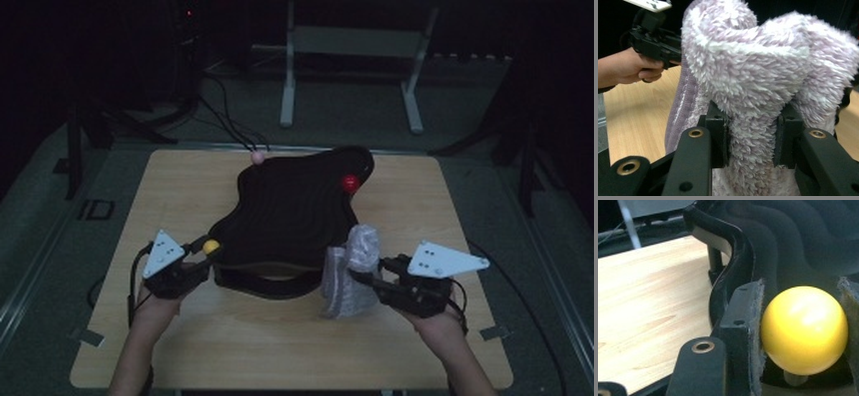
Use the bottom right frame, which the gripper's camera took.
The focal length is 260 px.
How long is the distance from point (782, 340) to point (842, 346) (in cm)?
2.1

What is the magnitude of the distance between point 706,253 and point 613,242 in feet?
5.366

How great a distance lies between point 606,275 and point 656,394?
1.189 ft

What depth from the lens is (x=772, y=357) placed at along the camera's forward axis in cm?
8.6

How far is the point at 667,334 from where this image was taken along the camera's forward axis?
28.9 centimetres

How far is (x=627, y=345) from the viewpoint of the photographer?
0.929 ft

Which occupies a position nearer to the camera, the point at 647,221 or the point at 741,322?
the point at 741,322

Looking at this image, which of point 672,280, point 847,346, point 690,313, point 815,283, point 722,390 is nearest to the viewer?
point 722,390

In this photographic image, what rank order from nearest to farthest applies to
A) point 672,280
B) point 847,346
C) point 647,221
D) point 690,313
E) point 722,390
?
point 722,390
point 847,346
point 690,313
point 672,280
point 647,221

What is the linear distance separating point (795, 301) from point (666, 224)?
6.999 ft

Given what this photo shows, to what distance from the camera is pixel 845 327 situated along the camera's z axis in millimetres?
83

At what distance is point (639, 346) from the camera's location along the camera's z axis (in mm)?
280

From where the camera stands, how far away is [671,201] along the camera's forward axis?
167.2 centimetres

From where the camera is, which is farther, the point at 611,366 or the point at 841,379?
the point at 611,366

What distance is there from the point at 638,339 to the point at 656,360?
3.8cm

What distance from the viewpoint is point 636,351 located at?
27.6 centimetres

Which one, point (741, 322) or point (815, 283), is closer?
point (741, 322)

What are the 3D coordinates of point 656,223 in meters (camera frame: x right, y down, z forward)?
(-0.522, -0.558, 2.107)

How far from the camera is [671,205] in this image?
5.532ft

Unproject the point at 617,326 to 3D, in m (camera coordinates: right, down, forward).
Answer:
(-0.115, 0.030, 0.308)

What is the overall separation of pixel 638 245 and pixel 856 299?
1.705 metres

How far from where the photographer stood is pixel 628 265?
418 millimetres

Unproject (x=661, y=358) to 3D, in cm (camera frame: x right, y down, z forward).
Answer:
(-6.1, 5.7, 26.4)
